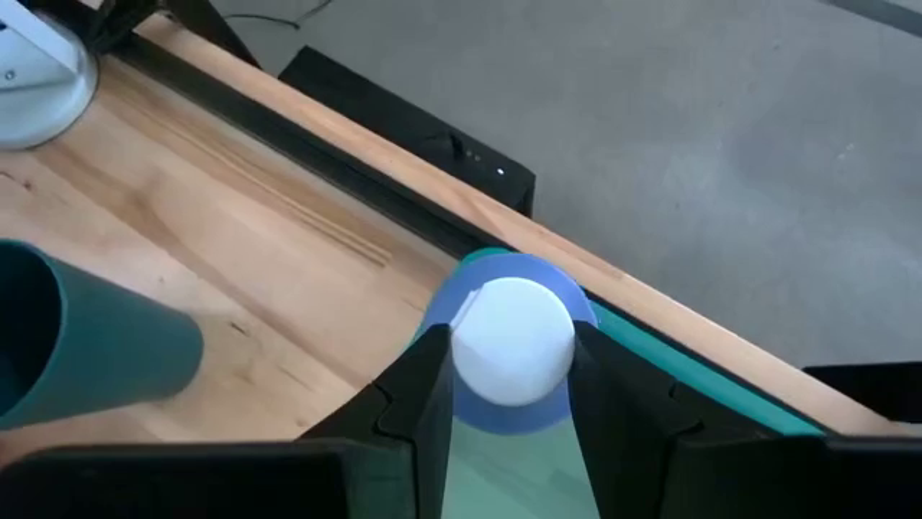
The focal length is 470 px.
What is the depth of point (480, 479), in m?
0.25
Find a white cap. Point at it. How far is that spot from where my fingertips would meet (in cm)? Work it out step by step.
Where the fingertips would meet: pixel (514, 338), depth ≈ 10.9 cm
White cap: pixel (513, 332), depth ≈ 9.7 cm
Forward = object depth - fingertip depth = 9.7 - 10.9 = -1.2 cm
Right of the fingertips ≈ -0.1 cm
Down from the fingertips ≈ -0.3 cm
Total distance = sqrt(forward^2 + right^2 + down^2) = sqrt((-1.2)^2 + (-0.1)^2 + (-0.3)^2) = 1.2 cm
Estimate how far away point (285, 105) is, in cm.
31.1
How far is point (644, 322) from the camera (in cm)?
25.6
